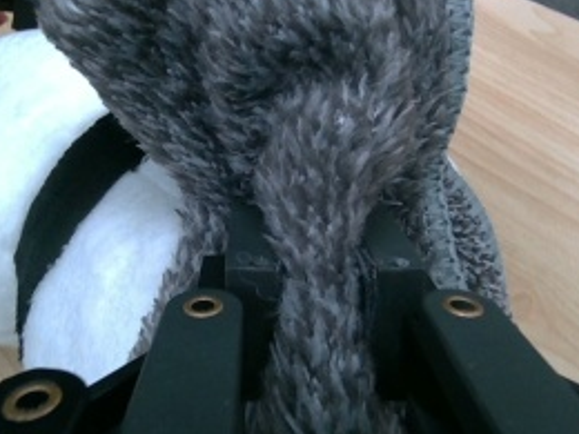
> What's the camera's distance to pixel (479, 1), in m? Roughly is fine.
0.32 meters
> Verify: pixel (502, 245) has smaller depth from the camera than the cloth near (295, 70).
no
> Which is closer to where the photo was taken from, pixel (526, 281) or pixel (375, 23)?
pixel (375, 23)
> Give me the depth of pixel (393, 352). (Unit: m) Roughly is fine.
0.08 meters
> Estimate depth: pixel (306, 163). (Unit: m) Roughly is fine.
0.08 meters
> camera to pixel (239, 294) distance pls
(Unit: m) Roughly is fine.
0.08 meters
